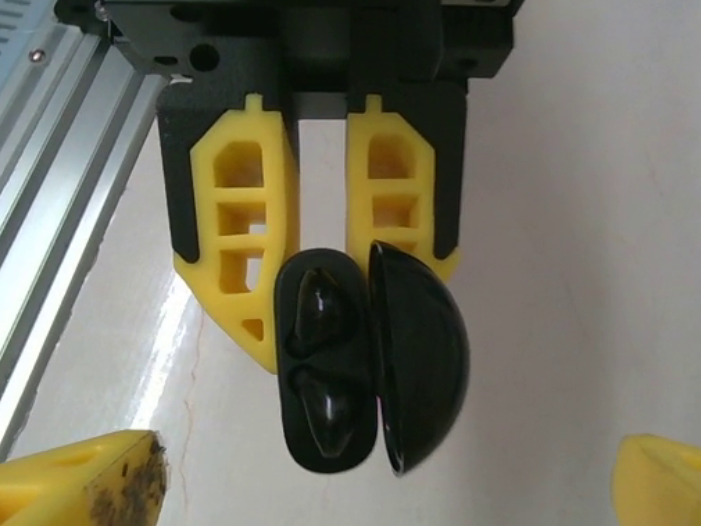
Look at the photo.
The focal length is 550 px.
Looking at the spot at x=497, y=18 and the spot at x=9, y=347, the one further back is the spot at x=9, y=347.
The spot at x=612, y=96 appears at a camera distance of 338 mm.
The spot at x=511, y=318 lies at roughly 280 mm from the camera.
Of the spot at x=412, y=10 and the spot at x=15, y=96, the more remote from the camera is the spot at x=15, y=96.
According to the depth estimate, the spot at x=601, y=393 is 264 mm from the camera.
